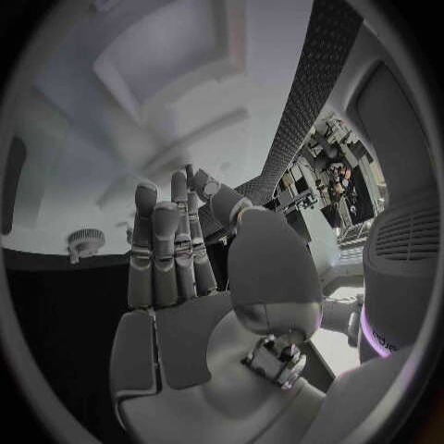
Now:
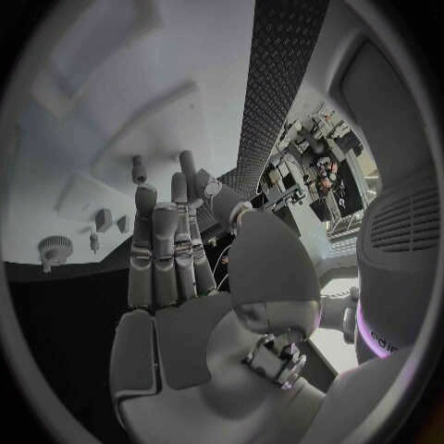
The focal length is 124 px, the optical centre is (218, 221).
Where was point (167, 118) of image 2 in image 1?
[221, 137]
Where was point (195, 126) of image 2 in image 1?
[238, 144]
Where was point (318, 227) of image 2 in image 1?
[329, 233]
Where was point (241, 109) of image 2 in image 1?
[274, 131]
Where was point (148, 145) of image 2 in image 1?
[200, 157]
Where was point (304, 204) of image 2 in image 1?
[316, 209]
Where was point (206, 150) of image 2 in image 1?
[241, 162]
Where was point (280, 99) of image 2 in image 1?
[305, 121]
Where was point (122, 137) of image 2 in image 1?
[180, 148]
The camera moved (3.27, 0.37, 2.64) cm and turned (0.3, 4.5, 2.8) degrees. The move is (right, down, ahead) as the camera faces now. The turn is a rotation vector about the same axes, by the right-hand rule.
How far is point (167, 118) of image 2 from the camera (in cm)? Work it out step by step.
Match in image 1: (221, 137)
Lens distortion: too large to triangulate
Estimated depth ~ 8.5 cm
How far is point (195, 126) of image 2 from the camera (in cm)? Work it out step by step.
Match in image 1: (238, 144)
Lens distortion: too large to triangulate
Estimated depth ~ 11.0 cm
